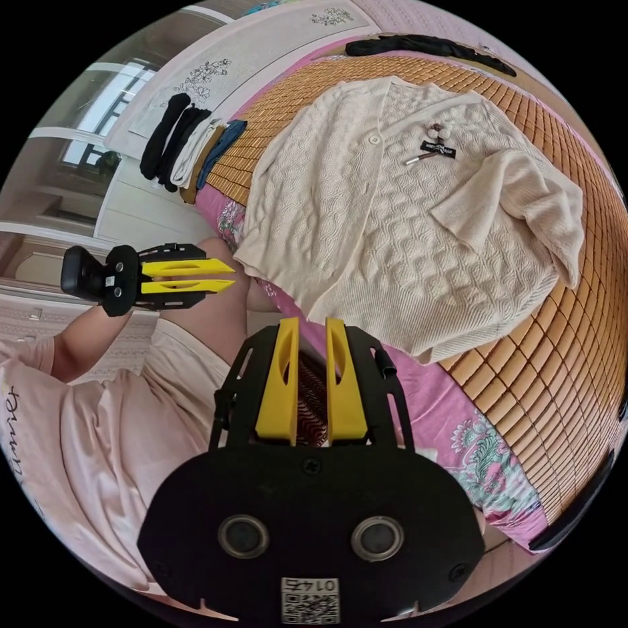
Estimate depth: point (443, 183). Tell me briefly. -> It's roughly 14.6 cm from the lens.
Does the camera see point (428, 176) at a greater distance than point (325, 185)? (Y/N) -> N.
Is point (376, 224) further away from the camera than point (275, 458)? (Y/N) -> Y.
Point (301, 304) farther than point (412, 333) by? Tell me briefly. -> Roughly 7.5 cm farther from the camera.
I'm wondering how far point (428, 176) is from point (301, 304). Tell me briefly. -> Approximately 21.7 cm.
